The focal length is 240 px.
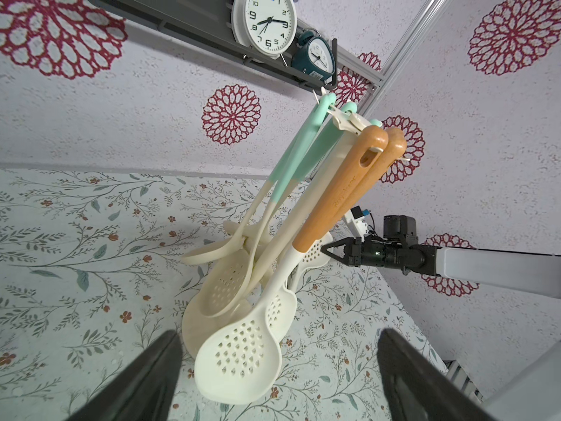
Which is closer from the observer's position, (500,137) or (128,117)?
(128,117)

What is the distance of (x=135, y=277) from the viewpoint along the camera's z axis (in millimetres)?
429

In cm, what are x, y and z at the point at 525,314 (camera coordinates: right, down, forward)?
(60.2, 23.8, 56.6)

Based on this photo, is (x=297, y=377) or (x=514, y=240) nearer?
(x=297, y=377)

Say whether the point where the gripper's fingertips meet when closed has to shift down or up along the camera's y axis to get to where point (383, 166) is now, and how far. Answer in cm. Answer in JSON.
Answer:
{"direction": "up", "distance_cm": 8.3}

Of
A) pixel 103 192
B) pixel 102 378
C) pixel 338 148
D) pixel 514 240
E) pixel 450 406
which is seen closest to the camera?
pixel 450 406

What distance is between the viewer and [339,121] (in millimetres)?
191

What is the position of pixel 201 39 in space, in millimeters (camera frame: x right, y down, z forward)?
(-129, -263, 386)

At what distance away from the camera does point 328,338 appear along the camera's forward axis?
20.56 inches

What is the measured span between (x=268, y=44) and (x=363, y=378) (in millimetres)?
648

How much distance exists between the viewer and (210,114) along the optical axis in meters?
0.601

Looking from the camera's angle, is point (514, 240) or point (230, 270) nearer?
point (230, 270)

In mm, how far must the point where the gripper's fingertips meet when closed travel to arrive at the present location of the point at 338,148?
162

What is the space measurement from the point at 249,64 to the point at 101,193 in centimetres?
39.4

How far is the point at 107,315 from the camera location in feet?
1.231

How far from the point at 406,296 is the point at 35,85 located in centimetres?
103.3

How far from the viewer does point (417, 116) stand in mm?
718

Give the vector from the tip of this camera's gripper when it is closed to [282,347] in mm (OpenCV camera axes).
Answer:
(1, 202, 367)

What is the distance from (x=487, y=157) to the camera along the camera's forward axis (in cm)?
59.6

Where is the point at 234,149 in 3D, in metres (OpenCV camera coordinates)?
(-0.140, -0.173, 0.715)

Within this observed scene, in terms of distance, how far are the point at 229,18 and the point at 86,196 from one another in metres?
0.425

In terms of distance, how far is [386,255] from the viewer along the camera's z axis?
537 mm

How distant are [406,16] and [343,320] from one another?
30.75 inches

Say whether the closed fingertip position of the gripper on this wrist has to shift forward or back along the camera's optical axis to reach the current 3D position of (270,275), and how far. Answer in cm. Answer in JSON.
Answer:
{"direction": "forward", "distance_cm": 24.2}

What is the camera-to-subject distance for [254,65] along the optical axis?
457 mm

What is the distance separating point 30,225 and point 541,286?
827mm

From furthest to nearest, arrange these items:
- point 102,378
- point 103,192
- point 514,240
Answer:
point 514,240 > point 103,192 > point 102,378
